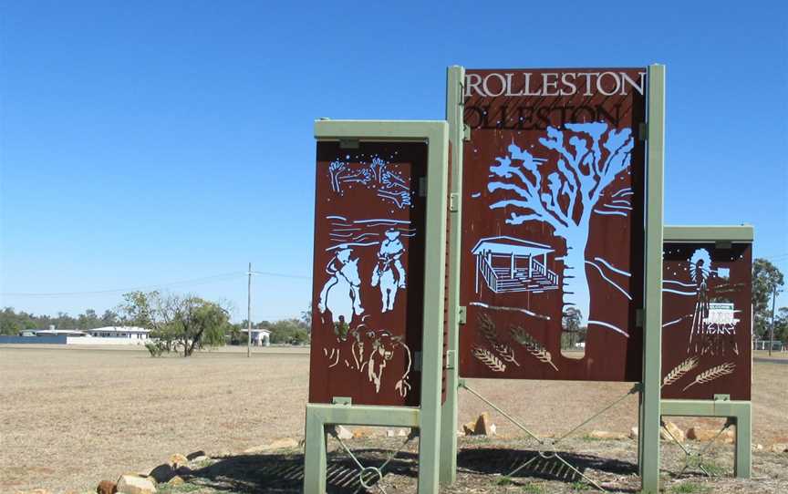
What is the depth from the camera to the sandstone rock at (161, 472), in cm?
923.4
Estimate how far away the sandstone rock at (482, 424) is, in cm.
1260.2
